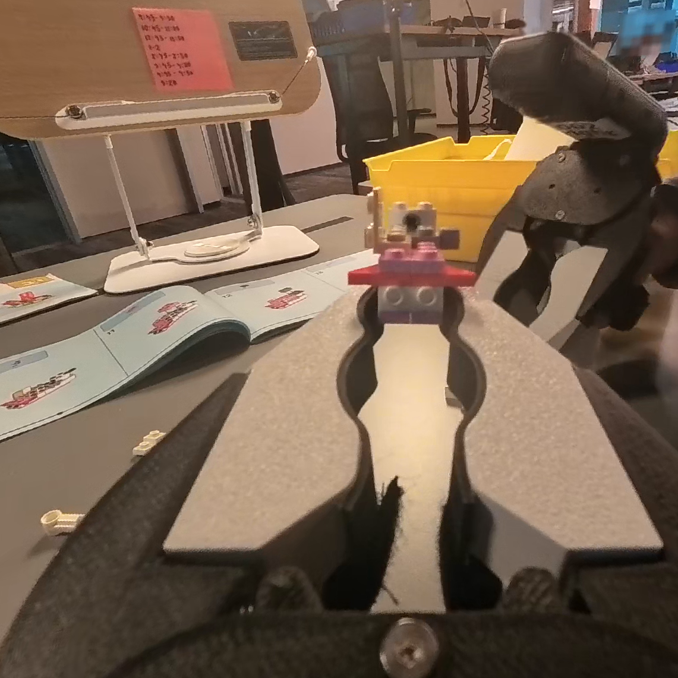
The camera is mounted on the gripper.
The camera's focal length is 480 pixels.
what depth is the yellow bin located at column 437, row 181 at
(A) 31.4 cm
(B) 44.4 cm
(B)
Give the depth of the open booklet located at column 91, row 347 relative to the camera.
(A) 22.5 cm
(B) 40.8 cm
(B)
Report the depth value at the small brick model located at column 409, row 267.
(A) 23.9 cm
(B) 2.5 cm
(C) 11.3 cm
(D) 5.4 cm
(C)
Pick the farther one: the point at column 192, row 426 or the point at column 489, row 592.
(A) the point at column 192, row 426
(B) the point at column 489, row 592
(B)
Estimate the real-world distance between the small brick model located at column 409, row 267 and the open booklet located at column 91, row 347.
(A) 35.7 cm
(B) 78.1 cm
(A)
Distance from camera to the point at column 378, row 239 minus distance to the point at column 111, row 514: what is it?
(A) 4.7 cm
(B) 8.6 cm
(A)
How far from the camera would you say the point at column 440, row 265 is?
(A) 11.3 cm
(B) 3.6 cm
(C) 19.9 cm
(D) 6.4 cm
(A)
